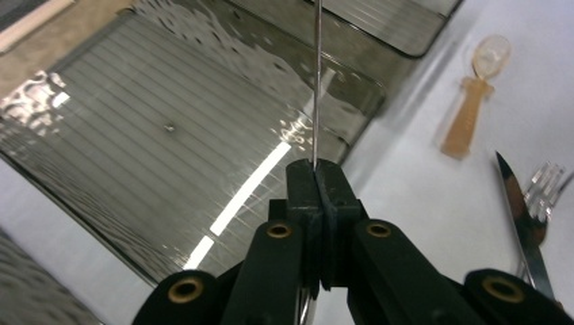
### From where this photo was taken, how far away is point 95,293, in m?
approximately 0.192 m

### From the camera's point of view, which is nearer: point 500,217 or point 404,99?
point 500,217

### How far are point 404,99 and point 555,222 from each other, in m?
approximately 0.148 m

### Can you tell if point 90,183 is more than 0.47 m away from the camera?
nope

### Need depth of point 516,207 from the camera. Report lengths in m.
approximately 0.219 m

